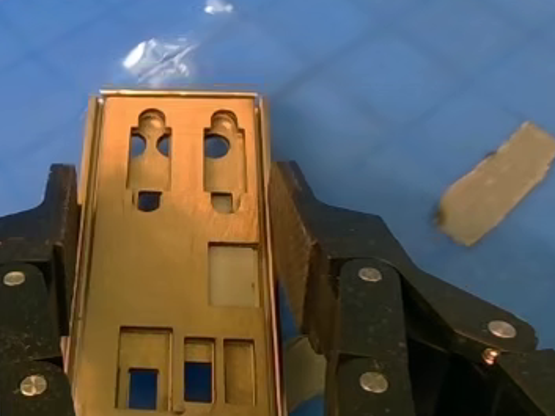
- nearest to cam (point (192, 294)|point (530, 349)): point (530, 349)
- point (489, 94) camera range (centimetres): 21
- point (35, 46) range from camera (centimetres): 20
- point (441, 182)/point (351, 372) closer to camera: point (351, 372)
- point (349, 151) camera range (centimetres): 19
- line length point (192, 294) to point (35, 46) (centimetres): 10
